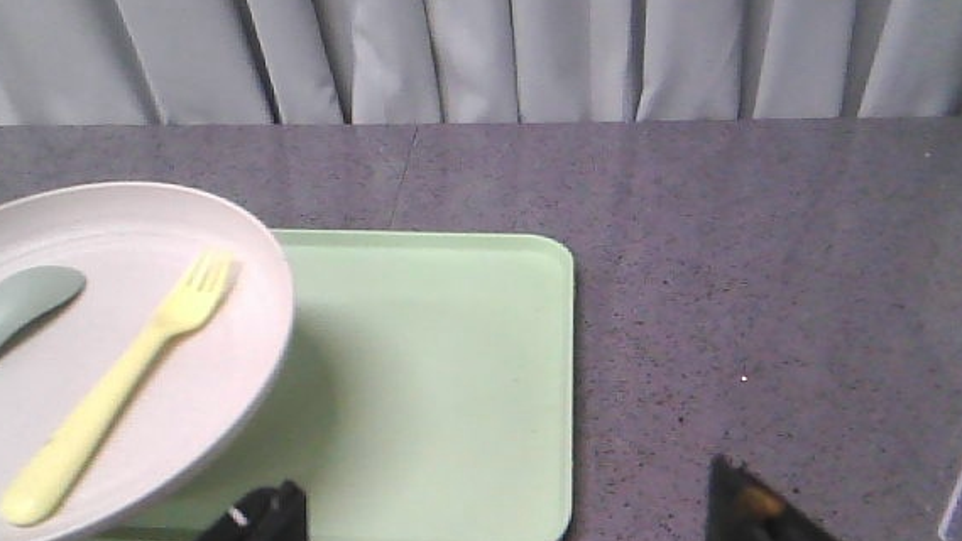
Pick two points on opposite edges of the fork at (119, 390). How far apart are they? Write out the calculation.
Physical span ≈ 16.7 cm
Edges: (10, 523), (230, 258)
Apparent span = √((230 − 10)² + (523 − 258)²) = 344 px
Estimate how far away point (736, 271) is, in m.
0.549
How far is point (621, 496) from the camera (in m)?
0.406
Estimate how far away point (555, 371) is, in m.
0.474
